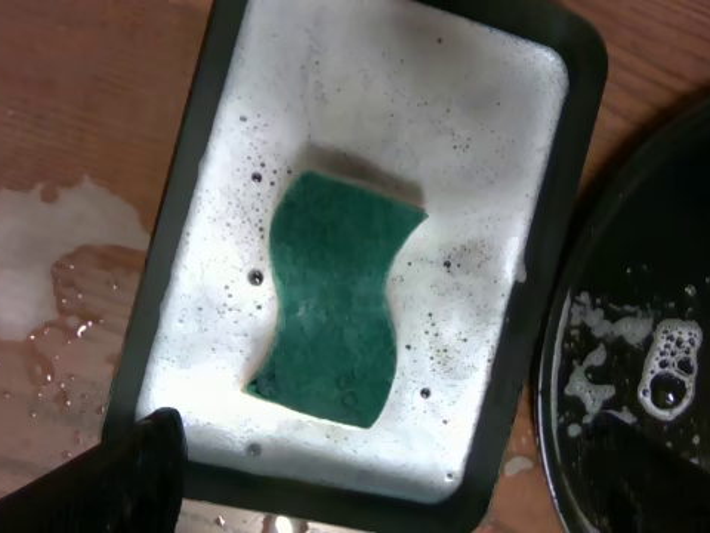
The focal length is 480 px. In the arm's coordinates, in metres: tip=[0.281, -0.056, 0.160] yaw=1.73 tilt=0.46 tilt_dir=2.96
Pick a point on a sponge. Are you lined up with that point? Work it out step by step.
Sponge: pixel (339, 298)
Where the gripper would land: (335, 329)
Gap right in the image: about 0.001 m
Gap up in the image: about 0.015 m
Image right, in the arm's axes = (cos(yaw), sin(yaw)) = (cos(1.73), sin(1.73)) = (-0.159, 0.987)
Image up, in the arm's axes = (-sin(yaw), cos(yaw)) = (-0.987, -0.159)
Move = gap right * image right + gap up * image up = 0.001 * (-0.159, 0.987) + 0.015 * (-0.987, -0.159) = (-0.015, -0.001) m
New position = tip + move = (0.281, -0.056) + (-0.015, -0.001) = (0.266, -0.057) m
Distance to move = sqrt((-0.015)^2 + (-0.001)^2) = 0.015 m
Lined up (within 0.02 m)? 0.015 < 0.02, so yes
